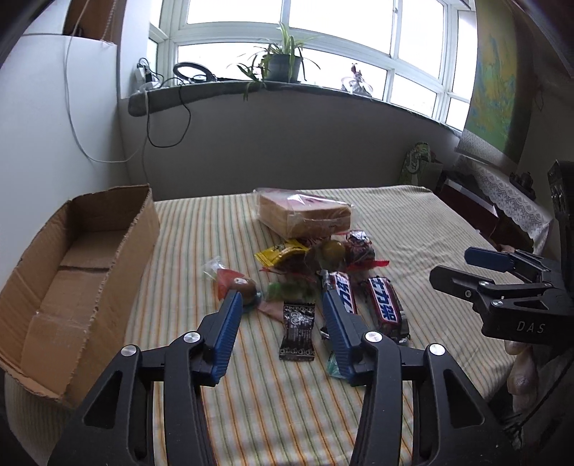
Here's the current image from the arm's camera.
Distance from point 290,111 to point 207,209?
Options: 50 centimeters | 230 centimeters | 493 centimeters | 108 centimeters
Answer: 50 centimeters
Is the gap between the camera and point 207,209 smaller than 20 centimeters?
Options: Yes | No
Answer: No
How far does the camera sit from point 395,95?
Options: 74 centimeters | 135 centimeters
Answer: 135 centimeters
Using depth, how far is point 154,341 from point 357,375?
Options: 17 centimeters | 35 centimeters | 8 centimeters
Answer: 17 centimeters
Distance of point 290,111 from the lens?
Options: 63 centimeters | 114 centimeters | 35 centimeters | 208 centimeters
Answer: 63 centimeters
Camera distance of point 262,257?
Options: 2 centimeters | 21 centimeters | 10 centimeters | 5 centimeters
Answer: 21 centimeters
How do point 290,278 and point 154,341 compare, which is closer to the camera?
Options: point 154,341 | point 290,278
Answer: point 154,341
Point 357,375 closer than 14 centimeters to the lens?
Options: No | Yes
Answer: Yes
